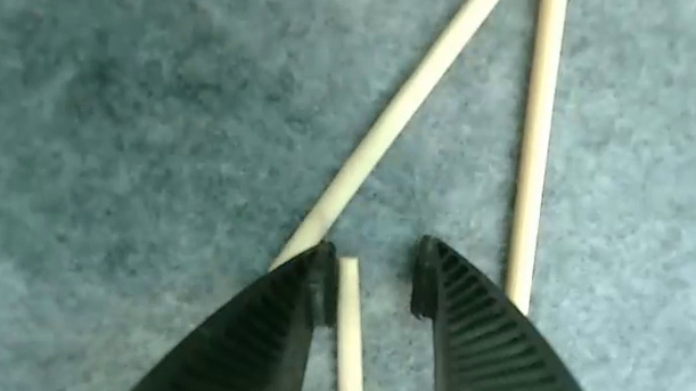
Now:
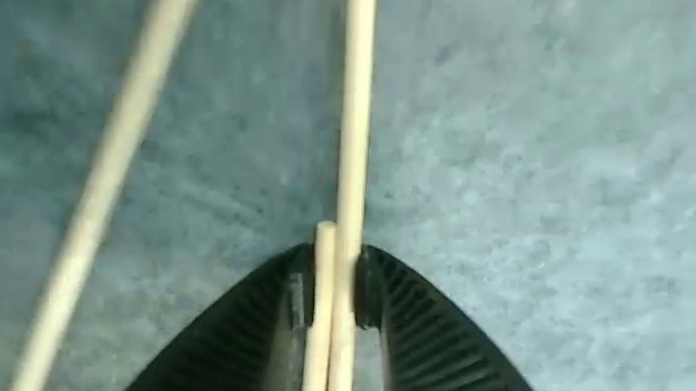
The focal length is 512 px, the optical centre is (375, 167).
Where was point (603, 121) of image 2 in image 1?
out of view
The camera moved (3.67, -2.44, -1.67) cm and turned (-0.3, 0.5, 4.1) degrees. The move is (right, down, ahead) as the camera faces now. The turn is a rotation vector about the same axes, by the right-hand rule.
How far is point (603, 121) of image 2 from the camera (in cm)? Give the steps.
In image 1: out of view, so can't triangulate
Estimated depth ≈ 14.3 cm
